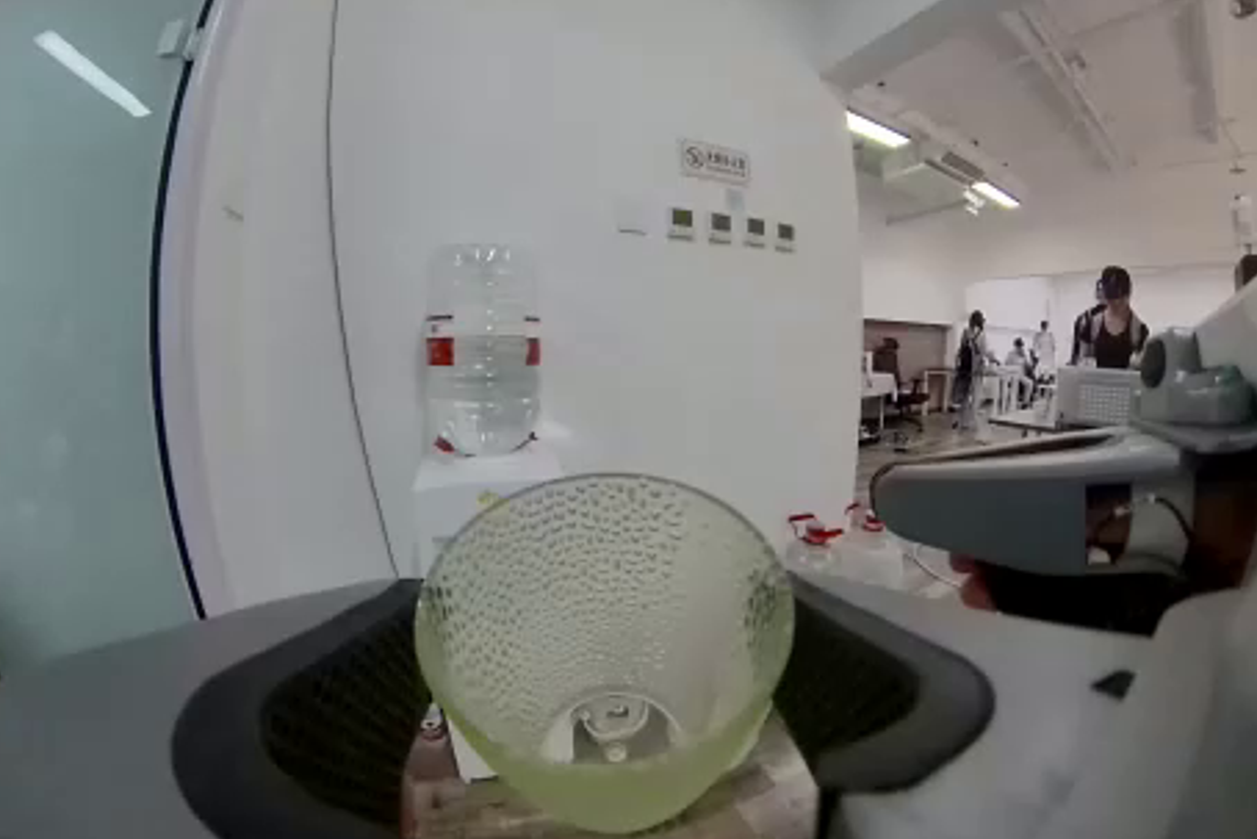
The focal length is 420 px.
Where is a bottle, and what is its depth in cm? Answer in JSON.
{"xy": [483, 333], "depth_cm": 81.9}
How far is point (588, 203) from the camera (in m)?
1.12
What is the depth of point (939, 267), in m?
5.12
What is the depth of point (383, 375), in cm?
96.6
